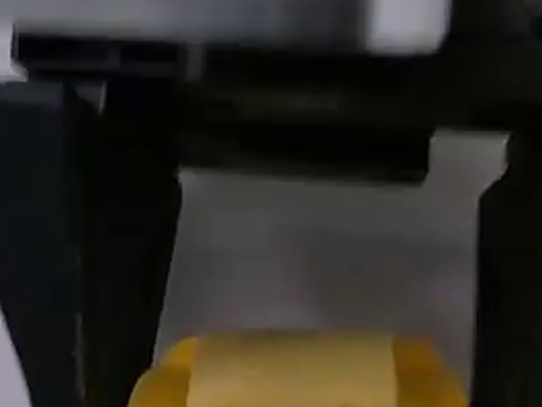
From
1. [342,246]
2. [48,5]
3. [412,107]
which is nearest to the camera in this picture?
[48,5]

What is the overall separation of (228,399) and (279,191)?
7.6 centimetres

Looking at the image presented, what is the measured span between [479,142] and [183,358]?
0.093 m

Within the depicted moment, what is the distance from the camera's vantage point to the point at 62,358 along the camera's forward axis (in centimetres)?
11.4

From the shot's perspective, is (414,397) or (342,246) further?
(342,246)

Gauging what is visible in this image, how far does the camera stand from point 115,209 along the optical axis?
0.395 feet

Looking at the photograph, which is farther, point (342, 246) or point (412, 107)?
point (342, 246)

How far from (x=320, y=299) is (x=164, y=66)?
0.245 ft

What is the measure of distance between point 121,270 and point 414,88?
0.176 feet

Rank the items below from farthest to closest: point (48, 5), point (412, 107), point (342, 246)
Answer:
point (342, 246) > point (412, 107) > point (48, 5)

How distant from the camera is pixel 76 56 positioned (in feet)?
0.360

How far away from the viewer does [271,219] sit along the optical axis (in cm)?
18.0

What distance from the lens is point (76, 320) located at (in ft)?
0.368

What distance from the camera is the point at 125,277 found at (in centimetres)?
12.6

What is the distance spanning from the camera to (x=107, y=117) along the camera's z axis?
0.114 metres

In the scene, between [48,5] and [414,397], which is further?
[414,397]

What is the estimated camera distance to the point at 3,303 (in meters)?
0.112

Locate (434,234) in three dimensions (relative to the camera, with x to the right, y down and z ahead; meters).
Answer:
(0.036, 0.007, 0.175)

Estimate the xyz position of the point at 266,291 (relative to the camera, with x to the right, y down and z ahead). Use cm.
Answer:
(-0.1, 1.9, 17.1)

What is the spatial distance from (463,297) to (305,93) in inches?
3.25

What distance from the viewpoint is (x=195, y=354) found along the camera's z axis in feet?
0.396

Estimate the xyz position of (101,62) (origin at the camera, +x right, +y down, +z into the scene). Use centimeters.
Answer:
(-2.3, -1.9, 11.0)
